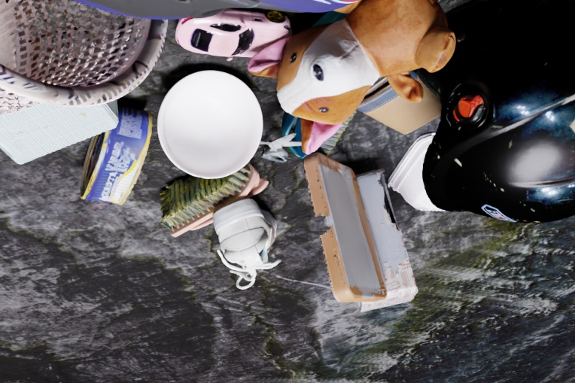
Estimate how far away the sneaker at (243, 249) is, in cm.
96.8
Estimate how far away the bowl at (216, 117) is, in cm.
78.0
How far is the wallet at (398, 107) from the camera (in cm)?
85.3
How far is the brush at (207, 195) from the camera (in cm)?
91.7
